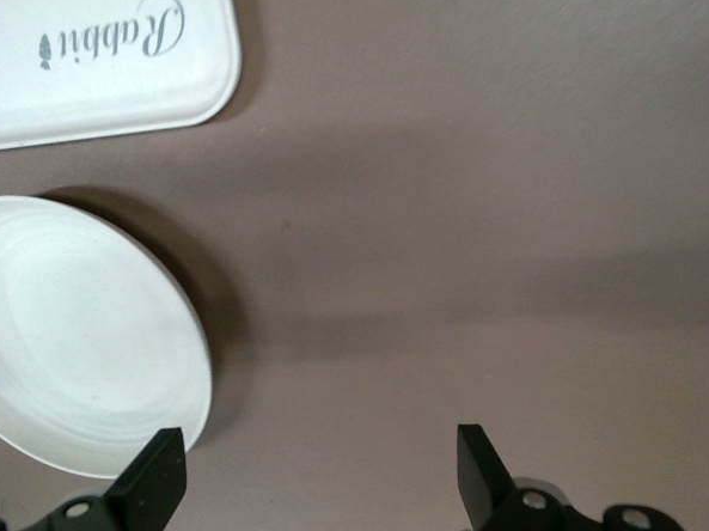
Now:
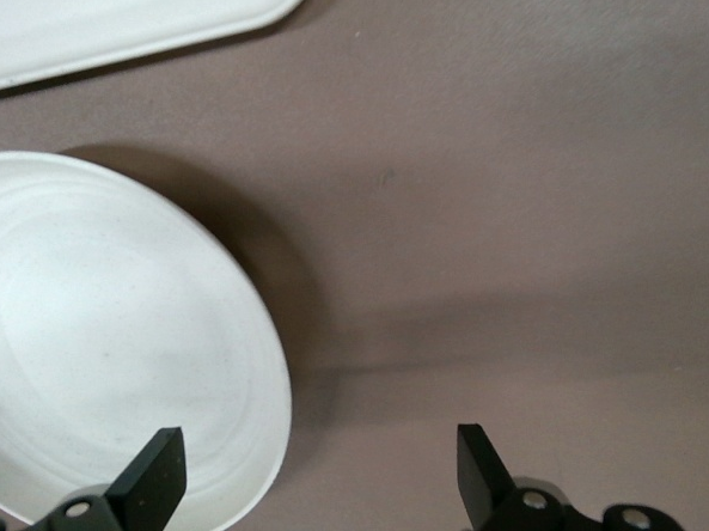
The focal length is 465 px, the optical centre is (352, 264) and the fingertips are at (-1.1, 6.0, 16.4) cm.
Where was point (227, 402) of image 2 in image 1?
[173, 373]
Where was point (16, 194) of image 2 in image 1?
[20, 219]
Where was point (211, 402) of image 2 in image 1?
[162, 372]
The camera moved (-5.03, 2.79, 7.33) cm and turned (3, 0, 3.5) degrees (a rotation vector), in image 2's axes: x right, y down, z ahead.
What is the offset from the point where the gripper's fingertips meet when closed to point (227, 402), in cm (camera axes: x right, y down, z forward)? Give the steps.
In image 1: (173, 373)
Lens distortion: small
With the camera's turn undone = (173, 373) rotated by (-3, 0, -3.5) degrees = (178, 410)
Shift in x = 178 - 227 = -49 px
Pixels from centre = 178 - 352 = -174 px
Depth = (focal length · move right - pixels from centre · move ahead) / shift = (465 · (-5.03) - (-174) · 7.33) / (-49) = (-2338.95 - (-1275.42)) / (-49) = -1063.53 / (-49) = 21.7 cm
Right of the camera = (x - centre x) · depth / focal length = (227 - 352) · 21.7 / 465 = -5.8 cm
Down from the camera = (y - centre y) · depth / focal length = (402 - 264) · 21.7 / 465 = 6.4 cm
From the fingertips = (right, down, depth) - fingertips = (-5.8, 6.4, 21.7) - (-1.1, 6.0, 16.4) = (-4.7, 0.4, 5.3) cm
If I closed now, would that point be between the fingertips? no
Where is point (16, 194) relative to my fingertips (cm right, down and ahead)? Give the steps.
In image 1: (20, 219)
Lens distortion: small
With the camera's turn undone = (20, 219) rotated by (-3, 0, -3.5) degrees = (19, 264)
Shift in y = 264 - 194 = 70 px
Pixels from centre = 264 - 264 = 0 px
Depth = (focal length · move down - pixels from centre · move ahead) / shift = (465 · 2.79 - 0 · 7.33) / 70 = (1297.35 - 0) / 70 = 1297.35 / 70 = 18.5 cm
Right of the camera ≈ -13.5 cm
Down from the camera ≈ -2.9 cm
From the fingertips = (right, down, depth) - fingertips = (-13.5, -2.9, 18.5) - (-1.1, 6.0, 16.4) = (-12.4, -8.9, 2.1) cm
If I closed now, would that point be between the fingertips? no
